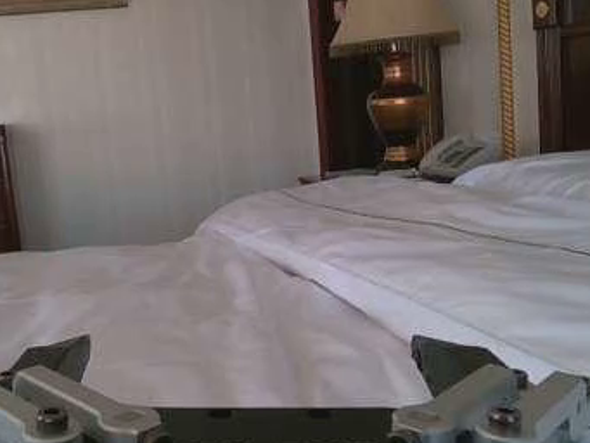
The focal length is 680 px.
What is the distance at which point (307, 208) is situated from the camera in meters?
1.29

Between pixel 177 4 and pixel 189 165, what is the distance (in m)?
0.81

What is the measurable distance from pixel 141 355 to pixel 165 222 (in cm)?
277.1

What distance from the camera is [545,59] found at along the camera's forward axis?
1.91 meters

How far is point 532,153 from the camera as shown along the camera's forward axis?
2.07 meters

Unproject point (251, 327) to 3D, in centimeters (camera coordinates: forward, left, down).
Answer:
(76.2, 5.0, 11.8)

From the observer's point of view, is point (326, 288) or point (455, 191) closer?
point (326, 288)

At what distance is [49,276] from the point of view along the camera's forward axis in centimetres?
110.8

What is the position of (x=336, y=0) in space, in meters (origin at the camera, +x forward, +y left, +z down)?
(3.410, -0.205, -1.115)

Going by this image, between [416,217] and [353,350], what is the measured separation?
39.2cm

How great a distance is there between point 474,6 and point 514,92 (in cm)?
35.0

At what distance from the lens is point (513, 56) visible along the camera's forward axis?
2095 millimetres

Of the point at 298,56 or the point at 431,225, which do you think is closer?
the point at 431,225

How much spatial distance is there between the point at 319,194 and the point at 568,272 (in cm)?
84.7

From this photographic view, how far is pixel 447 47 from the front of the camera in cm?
243.3

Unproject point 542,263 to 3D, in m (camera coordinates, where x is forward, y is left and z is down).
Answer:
(0.703, -0.243, 0.041)

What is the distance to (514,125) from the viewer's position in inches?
83.81

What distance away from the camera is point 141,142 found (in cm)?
331.4

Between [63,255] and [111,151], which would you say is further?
[111,151]

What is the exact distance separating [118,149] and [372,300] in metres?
2.69

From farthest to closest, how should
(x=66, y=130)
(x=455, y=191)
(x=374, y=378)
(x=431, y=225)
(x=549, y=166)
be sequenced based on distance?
1. (x=66, y=130)
2. (x=549, y=166)
3. (x=455, y=191)
4. (x=431, y=225)
5. (x=374, y=378)

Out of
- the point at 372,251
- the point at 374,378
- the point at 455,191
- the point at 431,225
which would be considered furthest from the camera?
the point at 455,191

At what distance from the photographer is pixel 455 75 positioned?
240.9cm
